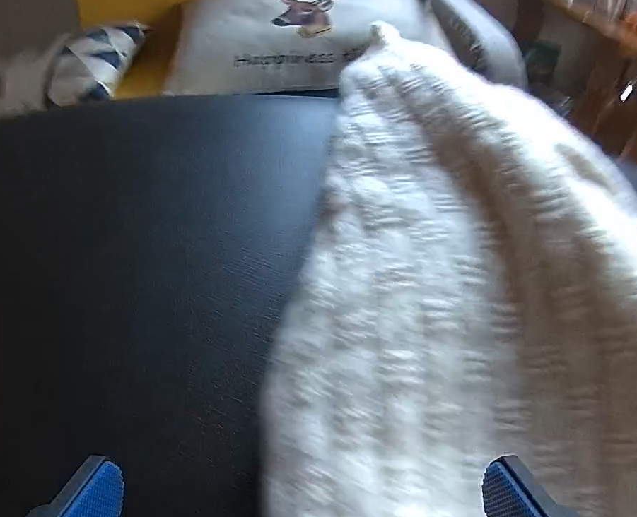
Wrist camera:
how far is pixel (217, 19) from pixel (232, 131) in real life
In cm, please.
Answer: 56.2 cm
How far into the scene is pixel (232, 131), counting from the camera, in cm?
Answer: 24.1 cm
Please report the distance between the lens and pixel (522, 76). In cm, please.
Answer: 52.8 cm
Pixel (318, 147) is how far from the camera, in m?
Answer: 0.235 m
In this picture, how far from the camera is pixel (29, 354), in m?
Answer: 0.144 m
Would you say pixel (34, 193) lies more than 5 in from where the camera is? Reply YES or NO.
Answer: YES
